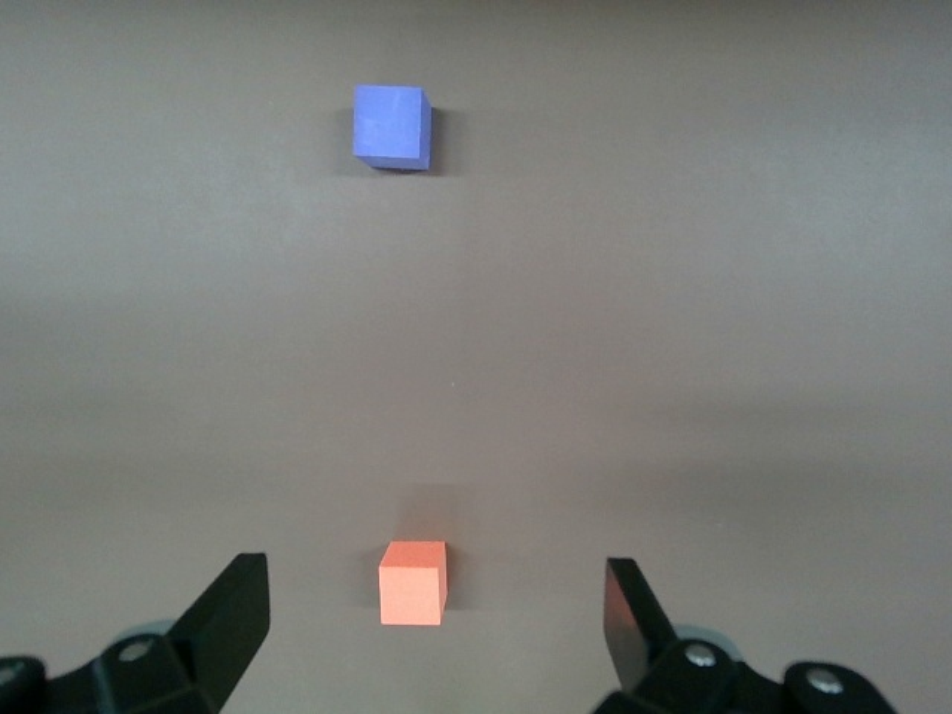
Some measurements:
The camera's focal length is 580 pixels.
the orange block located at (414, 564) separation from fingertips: 17.7 inches
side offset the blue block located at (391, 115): 2.5 inches left
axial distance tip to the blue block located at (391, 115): 14.6 inches
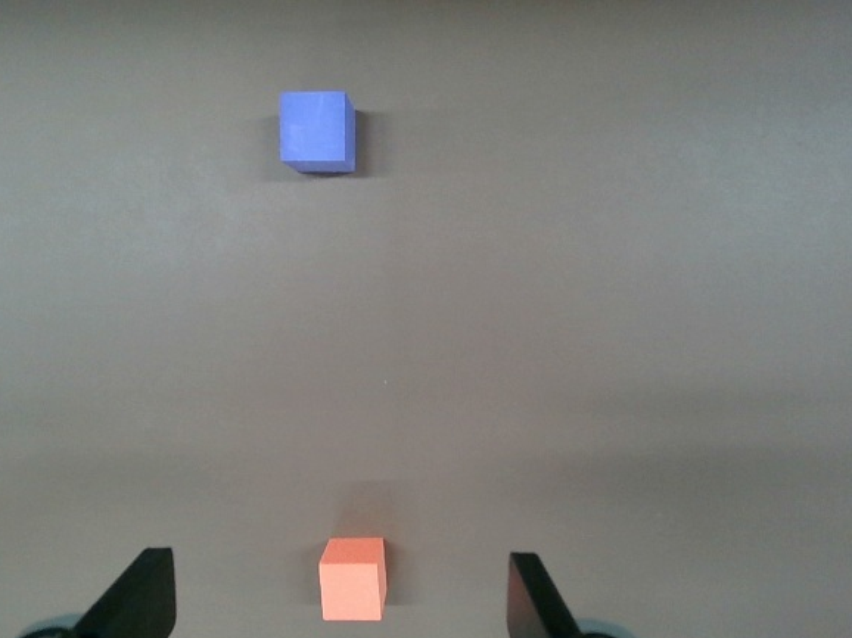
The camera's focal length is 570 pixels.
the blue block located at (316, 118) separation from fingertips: 17.5 inches
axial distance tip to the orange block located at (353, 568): 15.4 inches
